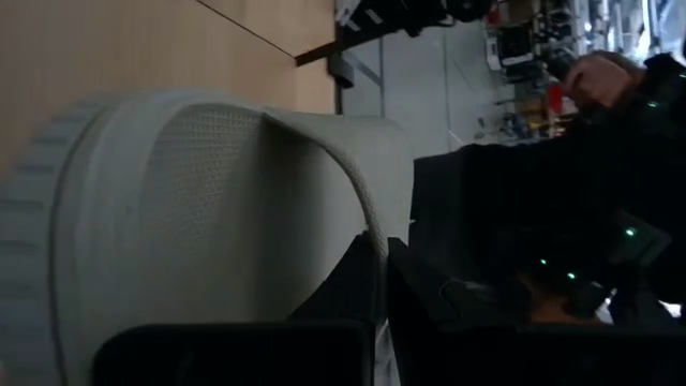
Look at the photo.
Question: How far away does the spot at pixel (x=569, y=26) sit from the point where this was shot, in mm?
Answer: 4696

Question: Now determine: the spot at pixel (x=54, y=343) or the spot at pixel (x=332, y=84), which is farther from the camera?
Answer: spot at pixel (x=332, y=84)

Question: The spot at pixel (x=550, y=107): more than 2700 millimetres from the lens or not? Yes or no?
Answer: yes

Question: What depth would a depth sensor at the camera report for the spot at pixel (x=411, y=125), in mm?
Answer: 2834

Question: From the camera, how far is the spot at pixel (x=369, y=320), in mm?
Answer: 61

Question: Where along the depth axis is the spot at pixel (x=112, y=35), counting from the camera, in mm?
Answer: 177

